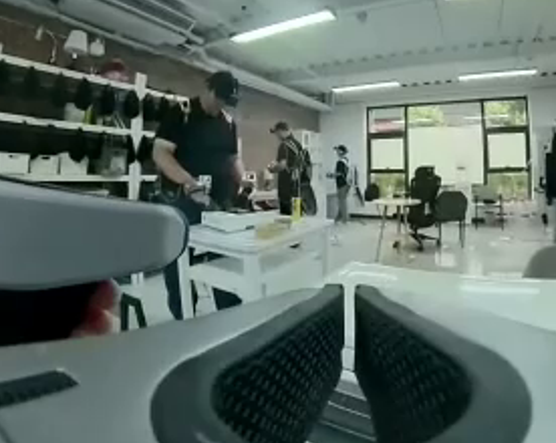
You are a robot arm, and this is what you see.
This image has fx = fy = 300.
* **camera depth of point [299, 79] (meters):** 4.6
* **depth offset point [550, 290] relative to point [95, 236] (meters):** 0.3
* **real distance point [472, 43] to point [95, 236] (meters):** 4.7
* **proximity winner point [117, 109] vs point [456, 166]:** point [117, 109]
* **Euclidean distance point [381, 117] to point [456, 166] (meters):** 1.5
